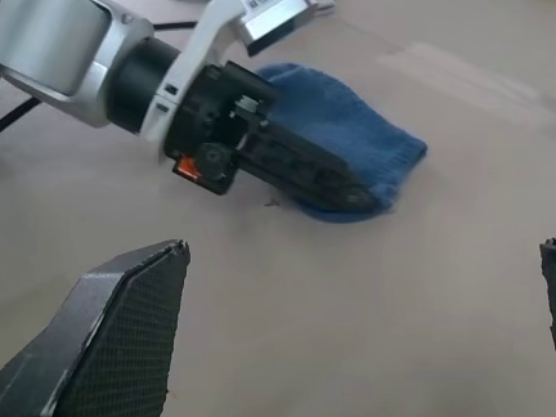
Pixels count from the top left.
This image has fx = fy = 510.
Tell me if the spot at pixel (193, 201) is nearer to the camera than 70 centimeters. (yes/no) yes
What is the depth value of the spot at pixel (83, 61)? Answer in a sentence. The estimated depth of the spot at pixel (83, 61) from the camera is 25.1 centimeters.
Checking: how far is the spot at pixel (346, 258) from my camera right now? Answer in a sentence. The z-distance from the camera to the spot at pixel (346, 258) is 24.6 centimeters.
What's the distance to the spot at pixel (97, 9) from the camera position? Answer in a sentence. The spot at pixel (97, 9) lies at roughly 24.9 centimeters from the camera.
